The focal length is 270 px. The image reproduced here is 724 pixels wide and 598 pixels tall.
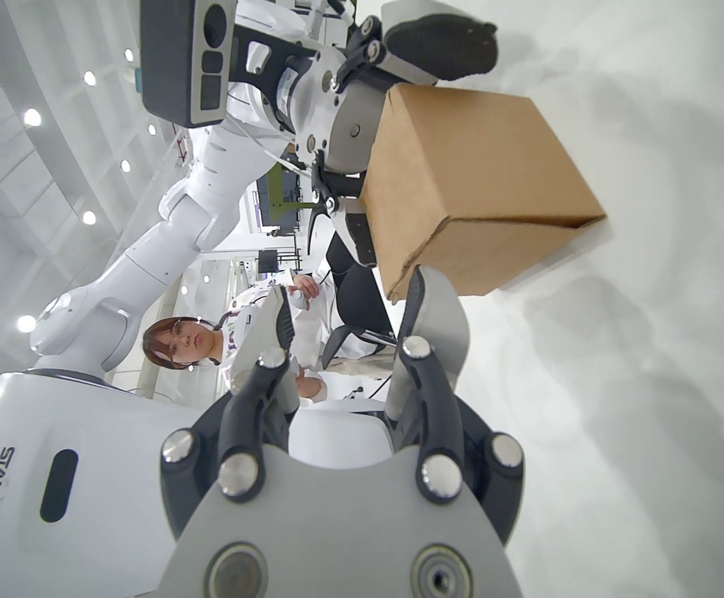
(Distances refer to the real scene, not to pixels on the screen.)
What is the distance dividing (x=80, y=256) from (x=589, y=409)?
5.61 metres

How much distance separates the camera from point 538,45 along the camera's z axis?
0.13 m

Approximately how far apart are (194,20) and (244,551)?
178 millimetres

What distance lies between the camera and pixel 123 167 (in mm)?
4406

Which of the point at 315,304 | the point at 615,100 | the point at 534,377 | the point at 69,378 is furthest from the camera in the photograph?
the point at 315,304

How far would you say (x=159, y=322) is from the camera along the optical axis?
832mm

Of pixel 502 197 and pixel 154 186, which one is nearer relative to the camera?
pixel 502 197

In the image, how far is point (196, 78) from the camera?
12.1 cm

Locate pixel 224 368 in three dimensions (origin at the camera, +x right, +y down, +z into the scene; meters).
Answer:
(-0.443, 0.285, 0.869)

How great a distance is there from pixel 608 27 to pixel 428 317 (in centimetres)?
14.2

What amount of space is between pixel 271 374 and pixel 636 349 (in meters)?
0.14

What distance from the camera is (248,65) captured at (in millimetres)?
182

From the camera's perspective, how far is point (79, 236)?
3.73 metres

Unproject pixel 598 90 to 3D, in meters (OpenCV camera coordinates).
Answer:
(0.104, -0.083, 0.106)

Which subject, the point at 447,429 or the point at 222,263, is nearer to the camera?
the point at 447,429

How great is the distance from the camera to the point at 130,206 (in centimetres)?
454.1

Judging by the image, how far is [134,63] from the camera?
4437 millimetres

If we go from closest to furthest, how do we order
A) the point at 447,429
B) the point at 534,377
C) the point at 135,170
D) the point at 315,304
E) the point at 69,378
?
the point at 447,429 → the point at 534,377 → the point at 69,378 → the point at 315,304 → the point at 135,170

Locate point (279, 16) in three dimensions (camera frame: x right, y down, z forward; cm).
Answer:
(-6.7, -22.4, 21.3)

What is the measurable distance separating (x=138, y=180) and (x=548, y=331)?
6.50 m

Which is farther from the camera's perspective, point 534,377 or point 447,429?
point 534,377

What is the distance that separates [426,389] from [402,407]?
0.01 m

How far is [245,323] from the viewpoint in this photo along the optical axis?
86.5 centimetres
